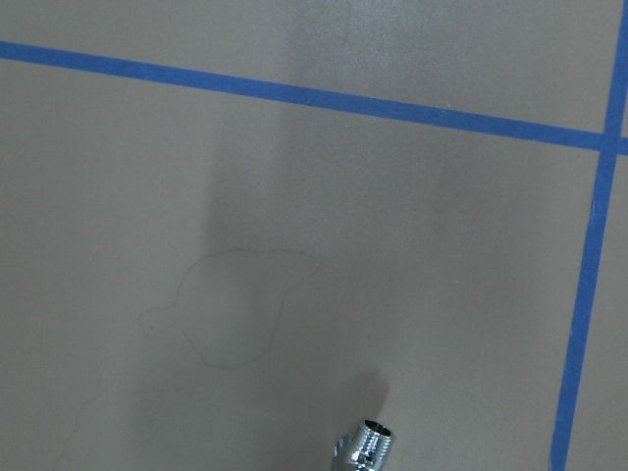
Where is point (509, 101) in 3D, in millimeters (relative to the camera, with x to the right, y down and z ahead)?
(112, -76, 259)

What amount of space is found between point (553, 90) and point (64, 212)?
0.29 meters

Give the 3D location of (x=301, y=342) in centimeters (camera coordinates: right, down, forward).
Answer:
(-0.7, 6.4, 26.4)

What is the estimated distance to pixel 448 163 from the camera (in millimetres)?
260

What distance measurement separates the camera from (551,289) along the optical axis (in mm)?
258

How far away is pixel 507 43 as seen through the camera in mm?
259

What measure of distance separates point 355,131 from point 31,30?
0.20 m

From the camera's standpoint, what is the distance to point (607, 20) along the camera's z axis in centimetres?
25.7

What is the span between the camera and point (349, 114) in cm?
26.2

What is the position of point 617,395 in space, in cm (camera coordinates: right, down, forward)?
(17.3, 9.3, 25.7)

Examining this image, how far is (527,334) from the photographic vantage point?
259 mm

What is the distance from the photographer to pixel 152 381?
266 millimetres

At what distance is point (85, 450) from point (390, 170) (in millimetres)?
244

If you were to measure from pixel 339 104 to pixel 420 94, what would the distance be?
0.05 meters

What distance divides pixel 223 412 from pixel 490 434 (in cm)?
15.5

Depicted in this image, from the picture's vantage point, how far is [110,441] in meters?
0.27

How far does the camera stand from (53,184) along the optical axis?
0.880ft

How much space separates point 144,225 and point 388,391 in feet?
0.56
